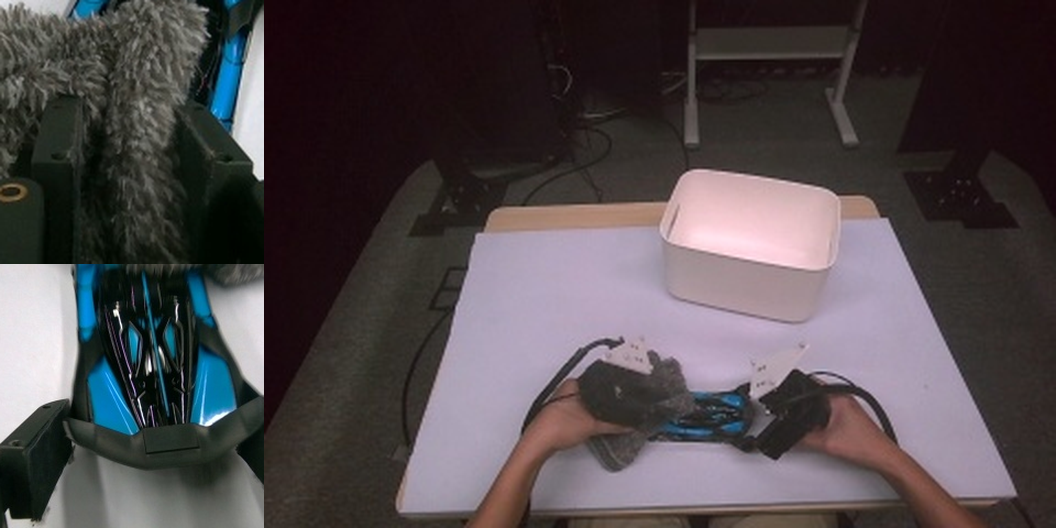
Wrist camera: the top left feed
Depth comparison between the spot at pixel (230, 26) and the spot at pixel (13, 160): which is farther?
spot at pixel (230, 26)
how far away is the spot at pixel (138, 195) from the camera in this shot
(Unit: millimeters) Digits only.
85
How much distance separates the camera from the spot at pixel (213, 174)? (Unit: millimeters) Digits only.
75
